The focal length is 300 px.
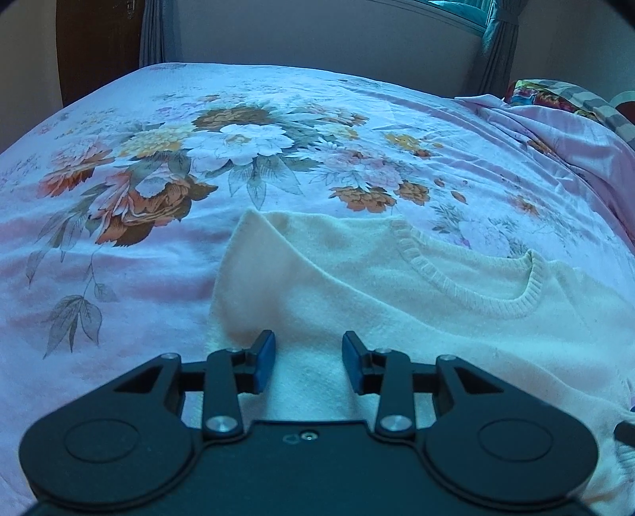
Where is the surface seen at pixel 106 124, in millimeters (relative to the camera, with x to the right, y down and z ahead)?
(-353, -250, 376)

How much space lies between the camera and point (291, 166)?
298 mm

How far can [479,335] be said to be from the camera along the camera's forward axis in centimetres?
17.8

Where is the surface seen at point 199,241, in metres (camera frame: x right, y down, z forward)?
(-0.083, -0.021, 0.211)

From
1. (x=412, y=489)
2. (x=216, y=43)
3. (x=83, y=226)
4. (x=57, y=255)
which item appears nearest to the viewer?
(x=412, y=489)

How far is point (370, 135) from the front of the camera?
1.305 ft

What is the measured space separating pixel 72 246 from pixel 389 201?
0.298 m

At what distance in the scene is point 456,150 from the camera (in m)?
0.423

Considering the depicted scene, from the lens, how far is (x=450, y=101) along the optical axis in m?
0.807

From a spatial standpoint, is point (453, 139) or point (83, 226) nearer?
point (83, 226)

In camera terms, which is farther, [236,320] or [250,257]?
[250,257]

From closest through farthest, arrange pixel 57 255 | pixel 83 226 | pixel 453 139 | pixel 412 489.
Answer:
pixel 412 489 → pixel 57 255 → pixel 83 226 → pixel 453 139

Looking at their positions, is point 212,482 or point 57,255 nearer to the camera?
point 212,482

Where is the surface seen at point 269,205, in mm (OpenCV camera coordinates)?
(-35, -54, 244)

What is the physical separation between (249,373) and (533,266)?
11.41 inches

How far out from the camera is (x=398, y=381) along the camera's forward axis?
8.0 cm

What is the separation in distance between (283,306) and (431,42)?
176.0 cm

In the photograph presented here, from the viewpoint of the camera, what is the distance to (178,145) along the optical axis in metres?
0.316

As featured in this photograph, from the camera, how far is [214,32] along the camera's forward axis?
1.194 meters

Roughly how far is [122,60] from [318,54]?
4.021 ft

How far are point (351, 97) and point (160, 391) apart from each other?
650 mm

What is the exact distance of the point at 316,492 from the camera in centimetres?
4.2

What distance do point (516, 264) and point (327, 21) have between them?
63.09 inches
